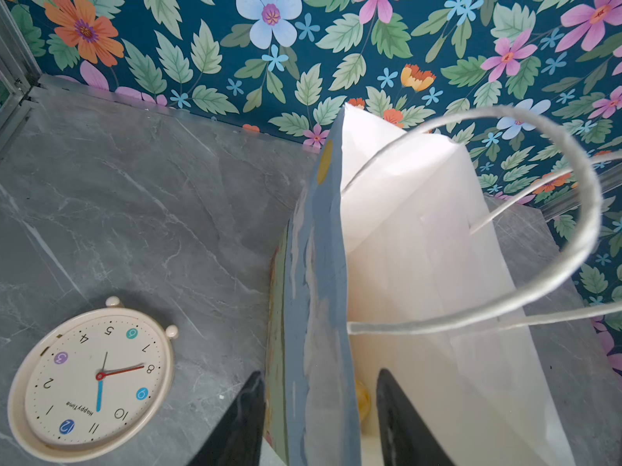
The along-axis distance from the fingertips to the clock works out to 11 cm.
Measured sideways from the fingers, the position of the clock is 22 cm to the left.
